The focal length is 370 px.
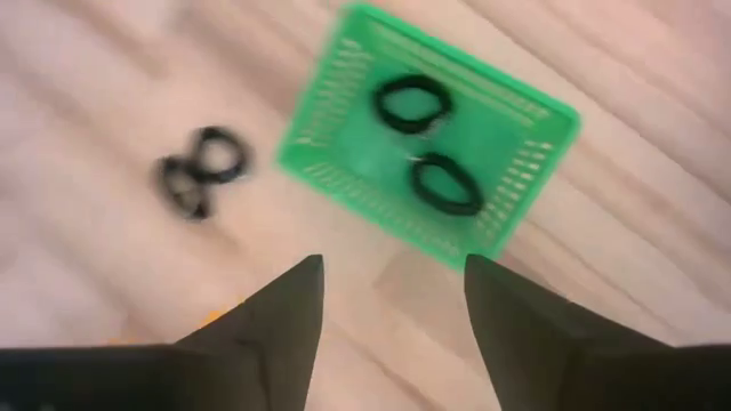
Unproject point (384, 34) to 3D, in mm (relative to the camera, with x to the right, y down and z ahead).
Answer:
(14, -111, 237)

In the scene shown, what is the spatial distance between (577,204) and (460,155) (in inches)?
3.52

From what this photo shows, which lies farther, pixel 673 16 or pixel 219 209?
pixel 219 209

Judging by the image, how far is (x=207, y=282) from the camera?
0.333 metres

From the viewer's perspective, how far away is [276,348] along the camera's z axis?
62mm

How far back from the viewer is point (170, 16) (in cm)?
30.3

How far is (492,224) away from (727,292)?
0.563 feet

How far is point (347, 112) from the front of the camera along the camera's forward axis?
28.2 cm

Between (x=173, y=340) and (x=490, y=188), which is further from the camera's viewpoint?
(x=173, y=340)

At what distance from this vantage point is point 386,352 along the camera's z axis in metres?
0.308

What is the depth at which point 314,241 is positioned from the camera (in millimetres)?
307

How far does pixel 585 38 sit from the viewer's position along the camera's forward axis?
24.7 cm

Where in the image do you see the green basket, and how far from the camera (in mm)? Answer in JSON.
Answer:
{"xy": [508, 188], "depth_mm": 250}

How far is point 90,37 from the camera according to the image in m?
0.322

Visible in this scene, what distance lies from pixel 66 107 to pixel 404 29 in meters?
0.321

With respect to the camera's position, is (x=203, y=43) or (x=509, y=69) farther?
(x=203, y=43)

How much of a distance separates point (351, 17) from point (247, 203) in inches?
6.73

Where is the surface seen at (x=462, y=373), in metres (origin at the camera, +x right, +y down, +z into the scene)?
(0.081, 0.135, 0.298)
